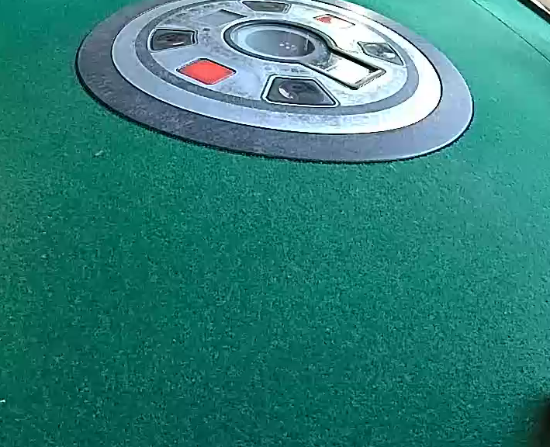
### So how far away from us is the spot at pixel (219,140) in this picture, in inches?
About 6.8 in from the camera.

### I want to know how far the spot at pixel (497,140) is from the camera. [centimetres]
The spot at pixel (497,140) sits about 20.2 cm away.

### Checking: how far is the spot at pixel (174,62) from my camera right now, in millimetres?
Looks like 208 mm.

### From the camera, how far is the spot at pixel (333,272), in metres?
0.137 m or so.

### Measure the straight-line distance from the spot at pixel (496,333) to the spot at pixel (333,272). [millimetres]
approx 54 mm

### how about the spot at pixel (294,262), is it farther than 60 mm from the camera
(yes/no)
yes

